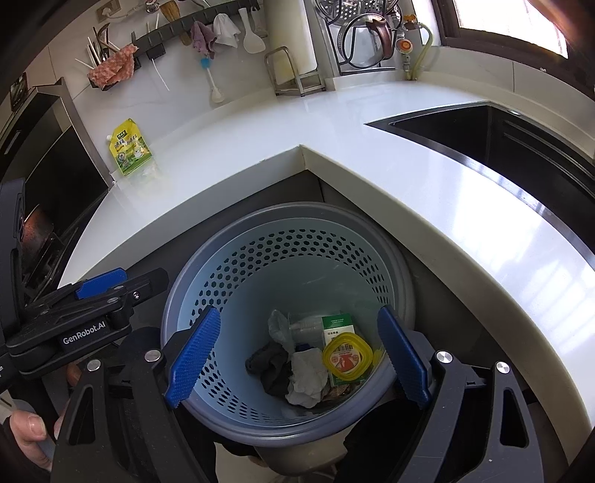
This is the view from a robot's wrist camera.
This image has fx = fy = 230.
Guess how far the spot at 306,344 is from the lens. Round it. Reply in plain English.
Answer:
The range from the camera to the spot at 306,344 is 41 cm.
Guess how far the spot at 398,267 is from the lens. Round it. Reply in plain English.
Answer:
The range from the camera to the spot at 398,267 is 18 cm.
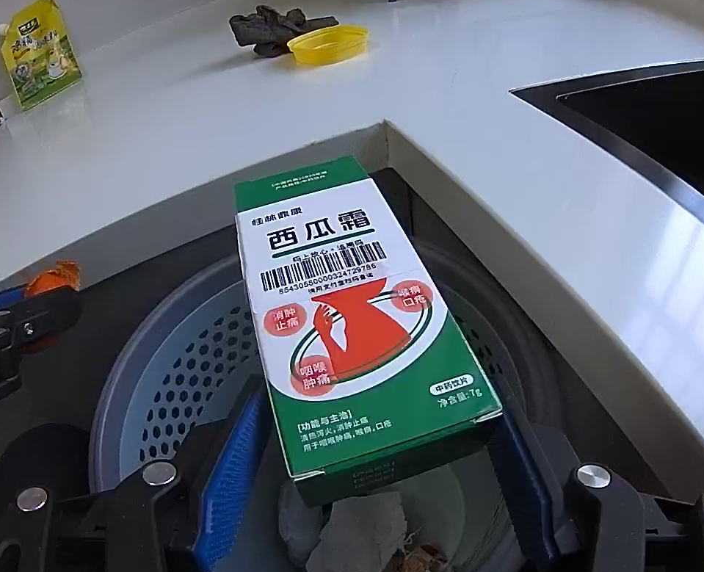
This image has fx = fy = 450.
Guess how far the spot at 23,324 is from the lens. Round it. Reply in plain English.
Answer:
The range from the camera to the spot at 23,324 is 13 cm.
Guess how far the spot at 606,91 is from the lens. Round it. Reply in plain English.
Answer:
The range from the camera to the spot at 606,91 is 29 cm.
